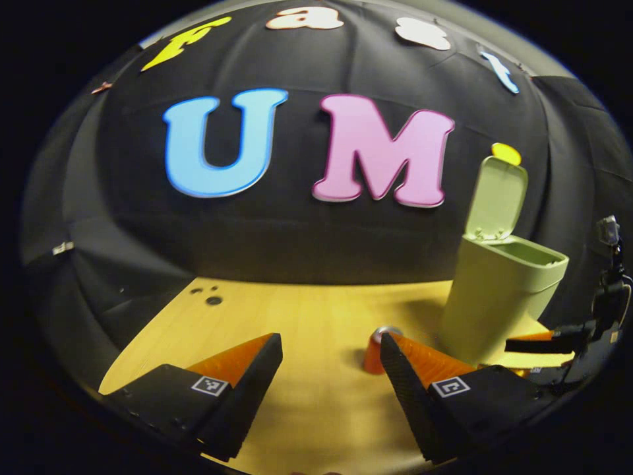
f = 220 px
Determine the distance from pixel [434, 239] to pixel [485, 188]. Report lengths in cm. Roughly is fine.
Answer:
26 cm
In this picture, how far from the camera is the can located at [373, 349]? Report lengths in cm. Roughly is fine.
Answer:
30 cm
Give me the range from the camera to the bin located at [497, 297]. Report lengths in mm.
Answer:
229 mm
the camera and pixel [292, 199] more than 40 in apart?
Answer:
Nope
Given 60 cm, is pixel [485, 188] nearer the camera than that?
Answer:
Yep
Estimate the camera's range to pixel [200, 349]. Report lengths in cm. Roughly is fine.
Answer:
35 cm
